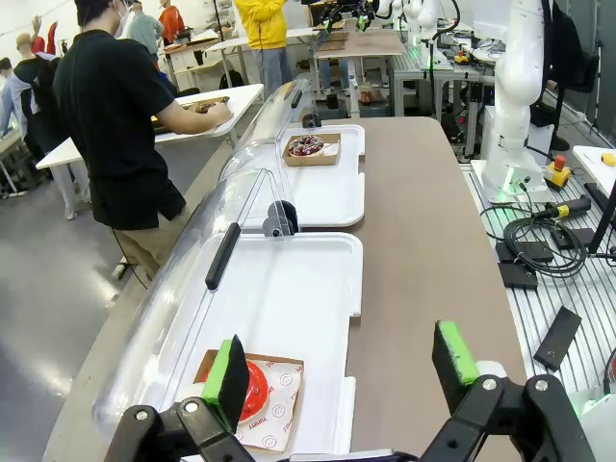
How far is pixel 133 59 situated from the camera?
2.433ft

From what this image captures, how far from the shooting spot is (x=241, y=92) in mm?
1573

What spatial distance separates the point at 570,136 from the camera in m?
2.622

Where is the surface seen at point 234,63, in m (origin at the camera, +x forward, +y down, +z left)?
(3.705, -2.029, 0.849)

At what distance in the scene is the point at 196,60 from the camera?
12.938 ft

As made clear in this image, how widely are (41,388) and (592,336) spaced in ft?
7.447

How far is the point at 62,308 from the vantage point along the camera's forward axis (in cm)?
179.1

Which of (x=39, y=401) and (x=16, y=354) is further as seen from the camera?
(x=16, y=354)

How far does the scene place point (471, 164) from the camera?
1050 mm

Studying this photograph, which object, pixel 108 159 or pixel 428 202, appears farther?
pixel 108 159

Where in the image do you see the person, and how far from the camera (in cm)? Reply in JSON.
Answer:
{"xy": [111, 115], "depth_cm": 78.7}

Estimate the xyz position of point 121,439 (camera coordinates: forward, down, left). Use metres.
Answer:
(0.084, 0.063, 0.057)

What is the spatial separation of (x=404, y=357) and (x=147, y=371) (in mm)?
333

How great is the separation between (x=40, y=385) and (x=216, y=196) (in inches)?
70.90

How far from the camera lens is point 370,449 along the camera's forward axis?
363 millimetres

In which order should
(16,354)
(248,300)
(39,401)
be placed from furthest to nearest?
(16,354) → (39,401) → (248,300)

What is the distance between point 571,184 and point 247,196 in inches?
40.71

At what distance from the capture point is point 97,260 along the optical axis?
2.112m

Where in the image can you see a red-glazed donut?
(252, 390)
